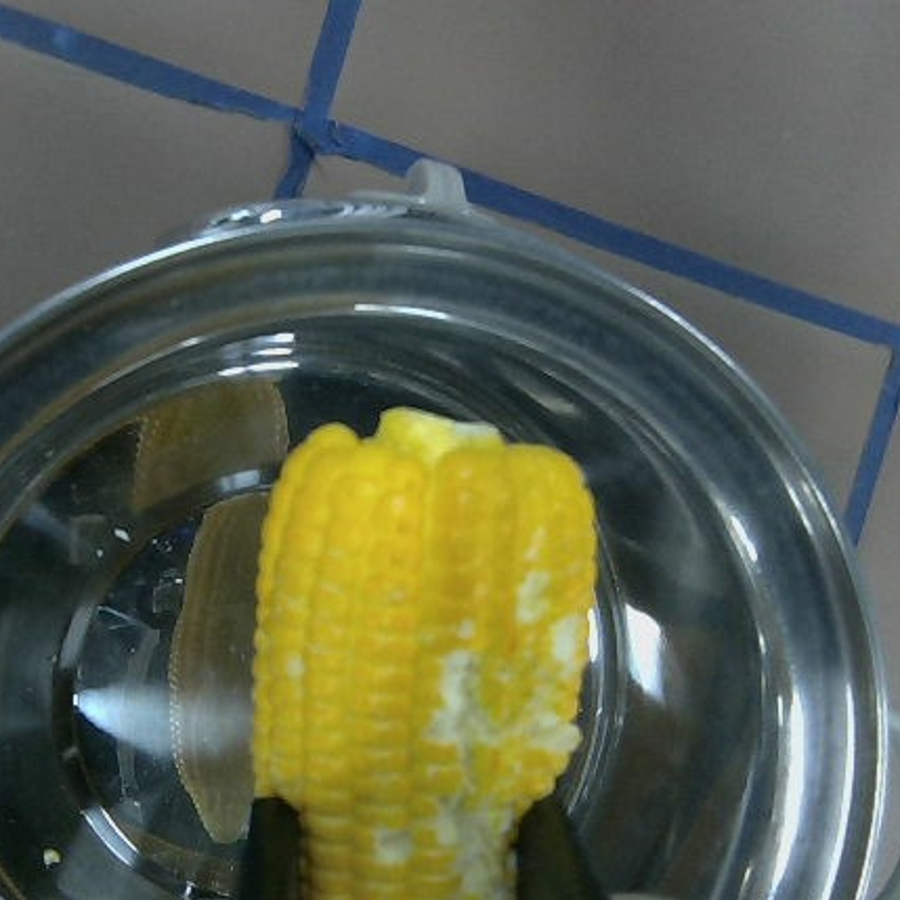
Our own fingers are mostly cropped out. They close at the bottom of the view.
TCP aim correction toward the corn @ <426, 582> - 0.3 cm right and 4.7 cm up
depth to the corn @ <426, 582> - 14.9 cm
